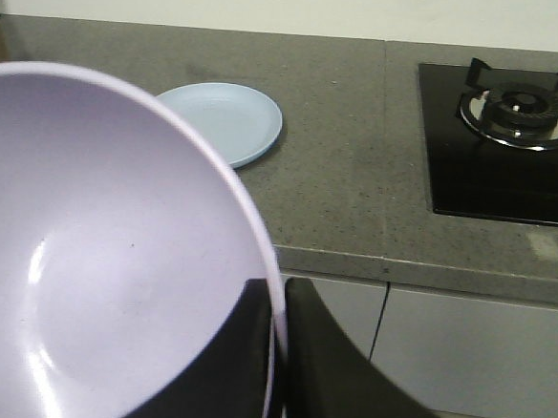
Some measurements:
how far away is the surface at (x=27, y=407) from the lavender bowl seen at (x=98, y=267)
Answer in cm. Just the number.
5.0
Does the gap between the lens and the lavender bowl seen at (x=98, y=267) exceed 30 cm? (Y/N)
N
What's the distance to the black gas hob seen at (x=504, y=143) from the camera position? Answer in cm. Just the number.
70.0
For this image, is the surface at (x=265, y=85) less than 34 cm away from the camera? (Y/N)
N
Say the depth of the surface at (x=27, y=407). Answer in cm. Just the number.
16.1
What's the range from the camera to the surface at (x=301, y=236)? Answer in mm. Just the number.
581
